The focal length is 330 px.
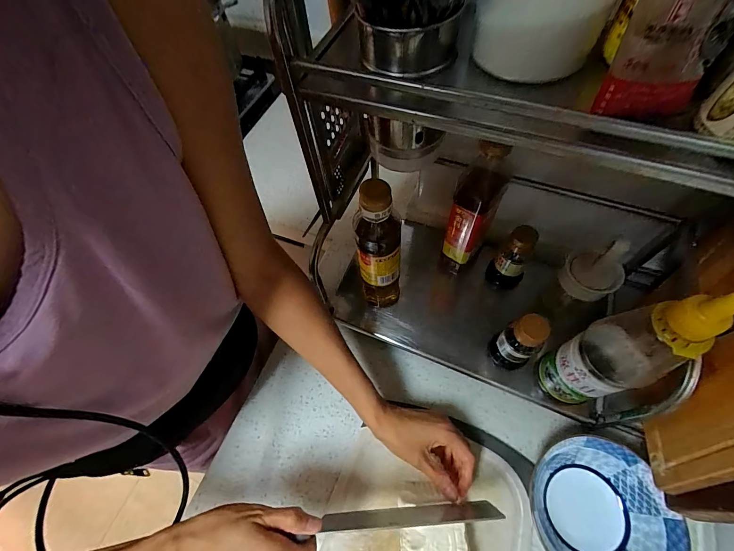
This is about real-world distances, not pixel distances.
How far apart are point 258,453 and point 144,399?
0.220 m

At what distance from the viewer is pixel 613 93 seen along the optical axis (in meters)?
0.192

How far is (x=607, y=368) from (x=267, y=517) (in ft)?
1.163

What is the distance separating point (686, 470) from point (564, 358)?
12.9 cm

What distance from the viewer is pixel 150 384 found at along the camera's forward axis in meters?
0.284

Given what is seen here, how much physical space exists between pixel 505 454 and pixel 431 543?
0.141 m

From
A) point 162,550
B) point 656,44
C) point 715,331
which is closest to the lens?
point 656,44

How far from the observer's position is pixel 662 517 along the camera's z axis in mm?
360

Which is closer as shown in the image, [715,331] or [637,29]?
[637,29]

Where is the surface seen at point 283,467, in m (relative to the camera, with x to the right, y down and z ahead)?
(-0.112, 0.258, 0.446)

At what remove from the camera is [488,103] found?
0.670 feet

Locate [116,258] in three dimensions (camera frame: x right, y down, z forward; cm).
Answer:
(-15.0, -1.0, 19.8)

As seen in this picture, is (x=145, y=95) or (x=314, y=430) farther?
(x=314, y=430)

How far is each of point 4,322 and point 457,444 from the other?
0.397m

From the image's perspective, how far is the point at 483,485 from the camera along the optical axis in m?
0.411

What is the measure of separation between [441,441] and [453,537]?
98 mm

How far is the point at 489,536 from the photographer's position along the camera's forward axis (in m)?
0.393

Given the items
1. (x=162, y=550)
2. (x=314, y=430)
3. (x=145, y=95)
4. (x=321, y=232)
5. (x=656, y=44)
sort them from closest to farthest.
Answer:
(x=145, y=95) → (x=656, y=44) → (x=162, y=550) → (x=321, y=232) → (x=314, y=430)

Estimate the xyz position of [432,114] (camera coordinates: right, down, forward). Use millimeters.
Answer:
(46, -110, 228)

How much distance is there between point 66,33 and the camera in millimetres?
124

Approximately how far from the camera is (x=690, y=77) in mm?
181

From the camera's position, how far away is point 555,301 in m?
0.466

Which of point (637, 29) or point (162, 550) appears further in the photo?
point (162, 550)
